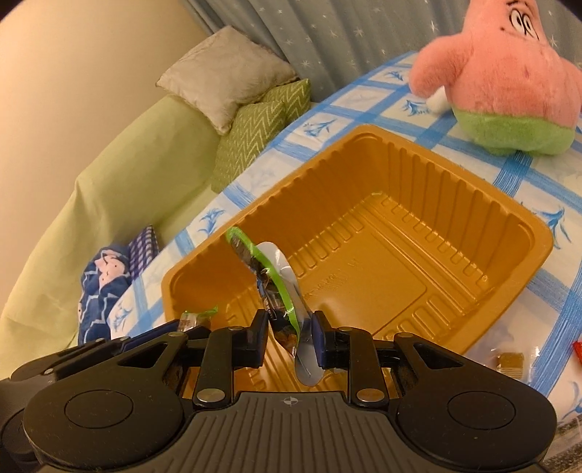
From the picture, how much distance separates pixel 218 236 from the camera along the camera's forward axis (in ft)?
0.833

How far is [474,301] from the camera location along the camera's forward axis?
17.5cm

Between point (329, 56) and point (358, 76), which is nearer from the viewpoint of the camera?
point (358, 76)

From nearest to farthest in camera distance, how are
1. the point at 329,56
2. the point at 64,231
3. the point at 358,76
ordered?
the point at 358,76, the point at 329,56, the point at 64,231

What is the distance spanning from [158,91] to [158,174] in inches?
18.55

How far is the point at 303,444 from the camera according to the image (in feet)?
0.140

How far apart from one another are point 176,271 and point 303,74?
3.315ft

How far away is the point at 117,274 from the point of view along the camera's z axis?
81.8cm

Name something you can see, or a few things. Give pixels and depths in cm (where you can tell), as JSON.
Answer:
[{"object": "gold plastic tray", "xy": [527, 233]}, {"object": "wrapped brown candy", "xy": [511, 362], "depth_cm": 12.9}]

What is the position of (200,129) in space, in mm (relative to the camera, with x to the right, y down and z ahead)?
(-379, -517, 1023)

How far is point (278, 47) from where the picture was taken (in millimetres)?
889

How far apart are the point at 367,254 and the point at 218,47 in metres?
1.115

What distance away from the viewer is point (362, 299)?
224 millimetres

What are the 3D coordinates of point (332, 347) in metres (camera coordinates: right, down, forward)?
(0.015, 0.034, 0.092)

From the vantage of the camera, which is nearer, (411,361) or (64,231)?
(411,361)

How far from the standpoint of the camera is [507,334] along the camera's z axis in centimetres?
14.7

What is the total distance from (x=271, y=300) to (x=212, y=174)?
1.021 meters

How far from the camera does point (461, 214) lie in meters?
0.182
